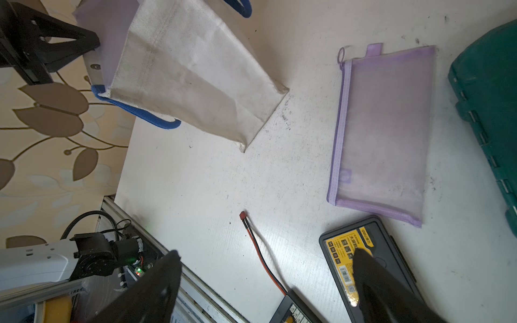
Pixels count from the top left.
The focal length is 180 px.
### am i left of the white canvas bag at pixel x=196, y=72
no

### What forward advance puts the fingertips level with the white canvas bag at pixel x=196, y=72? Answer in metres.
around 0.217 meters

